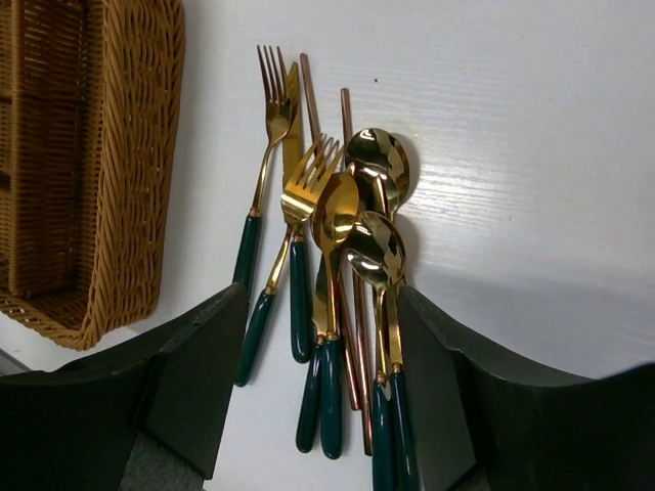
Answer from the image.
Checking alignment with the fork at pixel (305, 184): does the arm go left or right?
left
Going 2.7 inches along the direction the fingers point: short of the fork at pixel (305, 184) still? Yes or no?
yes
